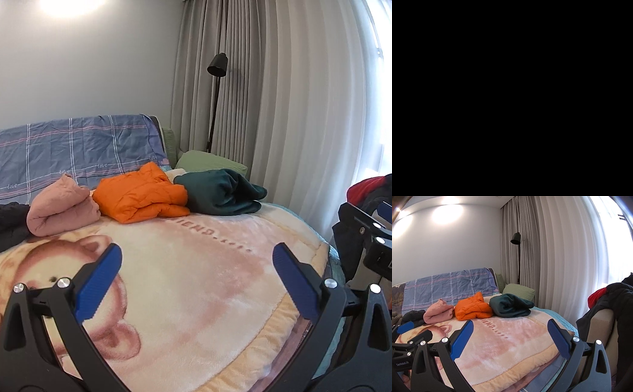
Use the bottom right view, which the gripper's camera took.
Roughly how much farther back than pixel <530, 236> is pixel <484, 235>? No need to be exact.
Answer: Around 16 inches.
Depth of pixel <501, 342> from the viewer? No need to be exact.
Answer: Around 12 inches.
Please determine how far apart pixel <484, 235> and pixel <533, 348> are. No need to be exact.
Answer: Around 71 inches.
